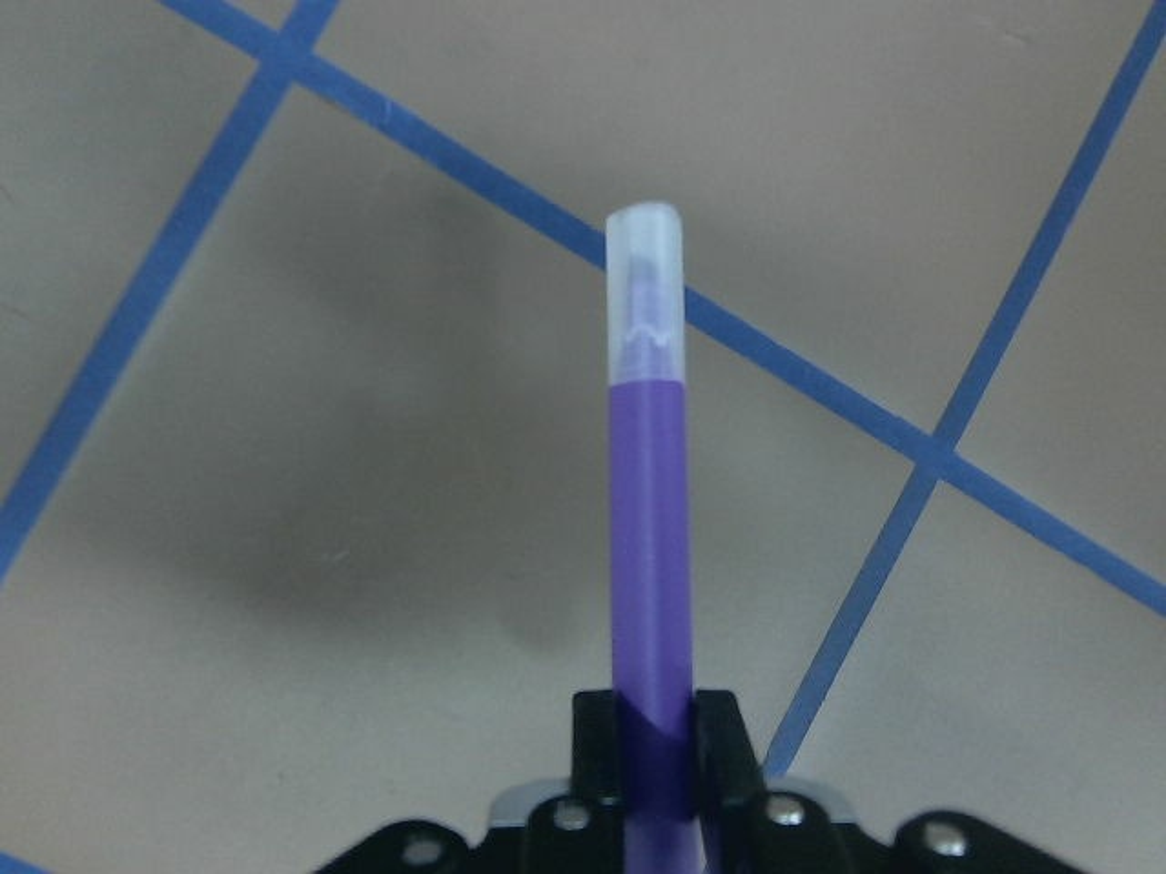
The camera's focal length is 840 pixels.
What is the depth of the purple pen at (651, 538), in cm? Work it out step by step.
Actual size ≈ 1.5 cm
Edges: (611, 540), (688, 538)
Apparent size = √((688 - 611)² + (540 - 538)²) = 77 px
Distance = focal length · actual size / apparent size = 840 · 1.5 / 77 = 16.4 cm
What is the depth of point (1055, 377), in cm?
29.2
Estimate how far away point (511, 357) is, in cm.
25.7
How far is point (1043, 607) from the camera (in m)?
0.293
